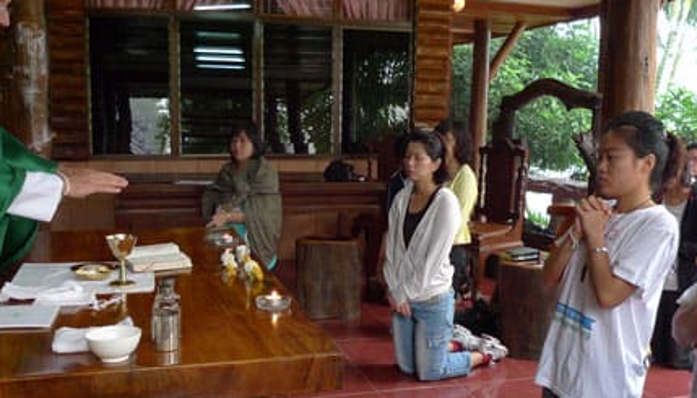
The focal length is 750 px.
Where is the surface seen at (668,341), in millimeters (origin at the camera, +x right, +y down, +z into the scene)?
(2103, 940, 4874)

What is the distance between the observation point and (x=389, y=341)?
536cm

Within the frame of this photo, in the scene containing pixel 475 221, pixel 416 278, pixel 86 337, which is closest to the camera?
pixel 86 337

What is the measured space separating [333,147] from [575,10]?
6.27m

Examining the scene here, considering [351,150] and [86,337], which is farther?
[351,150]

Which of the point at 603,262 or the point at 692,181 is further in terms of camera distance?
the point at 692,181

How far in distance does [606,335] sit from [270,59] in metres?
6.61

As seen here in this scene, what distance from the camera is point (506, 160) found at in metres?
6.94

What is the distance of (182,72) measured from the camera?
848 centimetres

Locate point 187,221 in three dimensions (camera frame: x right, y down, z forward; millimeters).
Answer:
(-1564, 224, 7250)

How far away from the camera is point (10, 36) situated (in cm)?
476

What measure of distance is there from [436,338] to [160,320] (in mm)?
2799

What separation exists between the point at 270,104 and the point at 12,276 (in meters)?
6.33

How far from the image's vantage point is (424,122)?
9214 millimetres

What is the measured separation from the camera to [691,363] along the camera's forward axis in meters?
4.80

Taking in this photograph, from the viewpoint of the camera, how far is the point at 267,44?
344 inches

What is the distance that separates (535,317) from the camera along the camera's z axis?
4980 millimetres

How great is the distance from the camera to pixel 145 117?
8.47 m

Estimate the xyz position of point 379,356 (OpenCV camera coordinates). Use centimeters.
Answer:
(21, 106, 498)

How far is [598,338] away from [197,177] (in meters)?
6.04

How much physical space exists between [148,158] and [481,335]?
4640 millimetres

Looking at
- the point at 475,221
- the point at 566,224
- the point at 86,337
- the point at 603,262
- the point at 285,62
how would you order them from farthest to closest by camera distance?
the point at 285,62 → the point at 475,221 → the point at 566,224 → the point at 603,262 → the point at 86,337

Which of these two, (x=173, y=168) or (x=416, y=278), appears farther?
(x=173, y=168)
